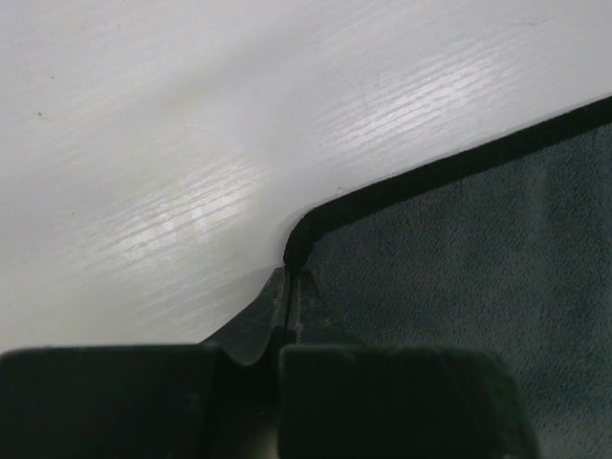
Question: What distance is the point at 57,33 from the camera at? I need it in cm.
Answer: 12.4 cm

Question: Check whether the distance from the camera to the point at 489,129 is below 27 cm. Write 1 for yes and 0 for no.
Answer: 1

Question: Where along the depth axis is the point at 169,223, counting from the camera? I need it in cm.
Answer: 14.0 cm

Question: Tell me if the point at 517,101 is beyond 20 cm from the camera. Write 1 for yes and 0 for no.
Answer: 0

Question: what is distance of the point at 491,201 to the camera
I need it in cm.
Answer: 14.9 cm

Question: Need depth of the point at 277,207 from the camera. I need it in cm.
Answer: 14.2 cm

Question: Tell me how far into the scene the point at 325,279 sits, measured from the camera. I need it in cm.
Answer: 15.0 cm

